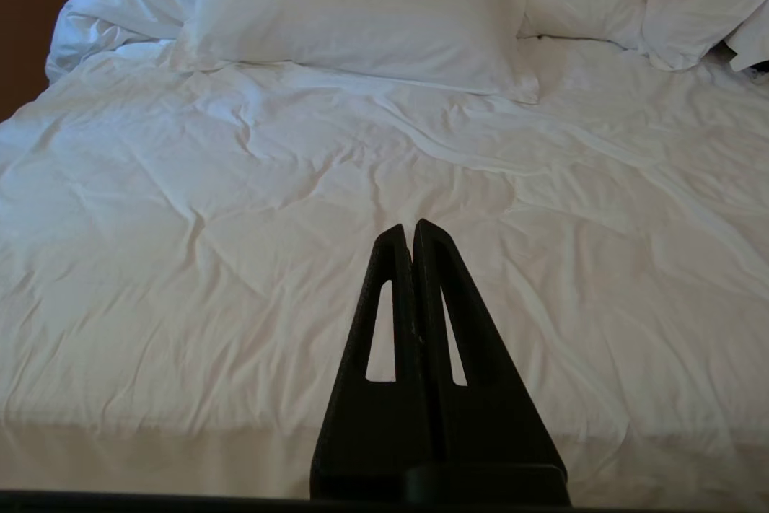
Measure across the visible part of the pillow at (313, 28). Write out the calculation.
Real size ≈ 73.8 cm
Opposite edges: (189, 17), (516, 47)
Apparent size = sqrt((516 - 189)^2 + (47 - 17)^2) = 328 px
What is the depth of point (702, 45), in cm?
96.3
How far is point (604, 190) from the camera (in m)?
0.671
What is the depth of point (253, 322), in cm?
51.5
